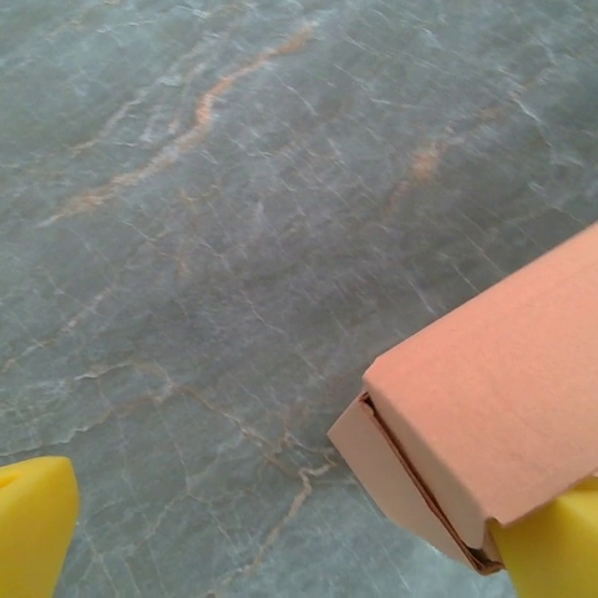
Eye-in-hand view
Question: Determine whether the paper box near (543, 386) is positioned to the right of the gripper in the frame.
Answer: Yes

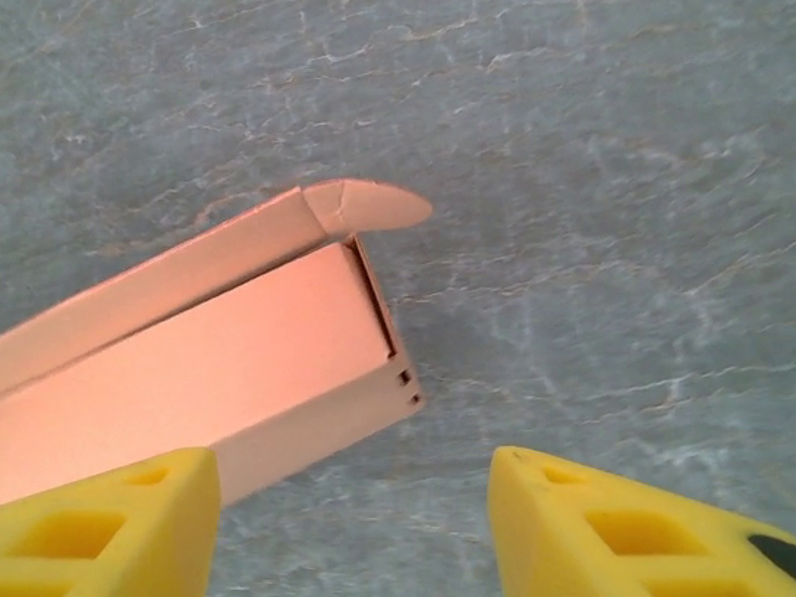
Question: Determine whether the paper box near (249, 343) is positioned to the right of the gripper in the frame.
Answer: No

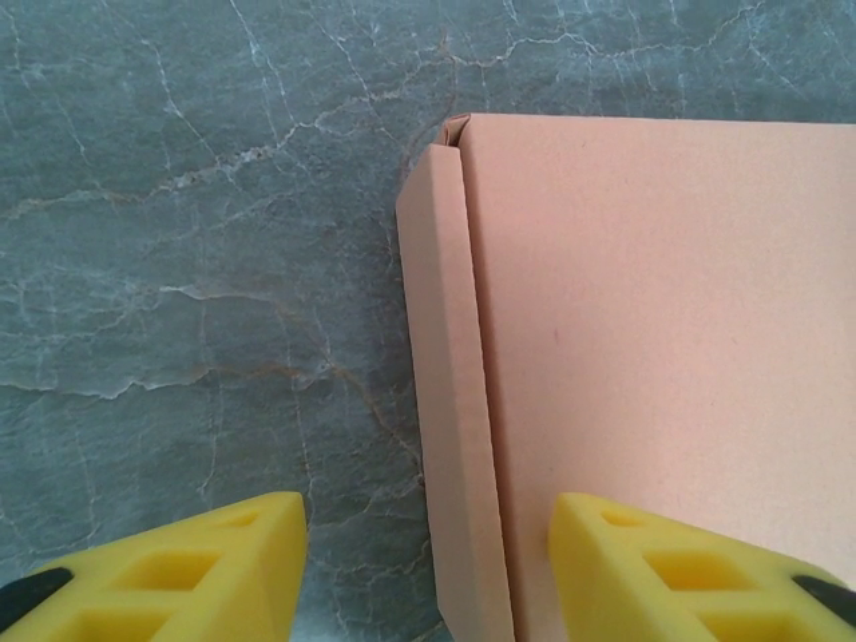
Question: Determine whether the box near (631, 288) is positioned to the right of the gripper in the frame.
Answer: Yes

